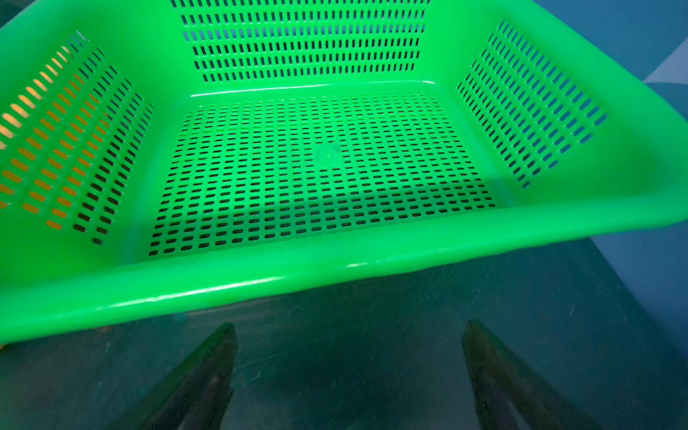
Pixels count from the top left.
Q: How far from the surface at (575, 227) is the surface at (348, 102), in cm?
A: 23.2 centimeters
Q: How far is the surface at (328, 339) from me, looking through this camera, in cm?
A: 15.9 centimeters
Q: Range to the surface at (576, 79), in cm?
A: 16.9 centimeters
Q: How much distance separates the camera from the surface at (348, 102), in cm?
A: 28.1 centimeters
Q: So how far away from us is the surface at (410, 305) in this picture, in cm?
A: 17.4 centimeters
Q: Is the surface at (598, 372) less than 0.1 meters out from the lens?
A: No
